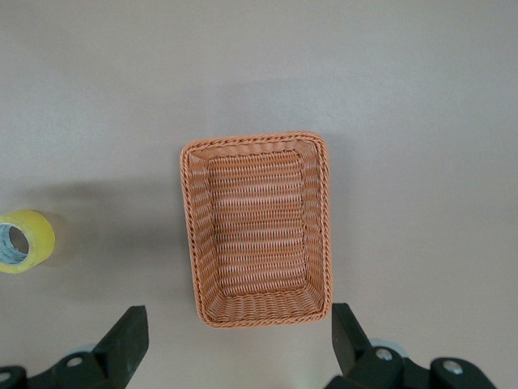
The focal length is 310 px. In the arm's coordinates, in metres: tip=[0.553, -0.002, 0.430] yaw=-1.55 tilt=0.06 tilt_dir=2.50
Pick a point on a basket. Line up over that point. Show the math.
Basket: at (256, 190)
Where the gripper would land: (261, 190)
Error right in the picture ≈ -0.010 m
Error up in the picture ≈ -0.002 m
Picture right, in the arm's axes = (cos(yaw), sin(yaw)) = (cos(-1.55), sin(-1.55)) = (0.021, -1.000)
Picture up, in the arm's axes = (-sin(yaw), cos(yaw)) = (1.000, 0.021)
Move = error right * picture right + error up * picture up = -0.010 * (0.021, -1.000) + (-0.002) * (1.000, 0.021) = (-0.002, 0.010) m
New position = tip + move = (0.553, -0.002) + (-0.002, 0.010) = (0.551, 0.008) m
Distance to move = sqrt((-0.002)^2 + 0.010^2) = 0.010 m
Lined up already (within 0.02 m)? 0.010 < 0.02, so yes
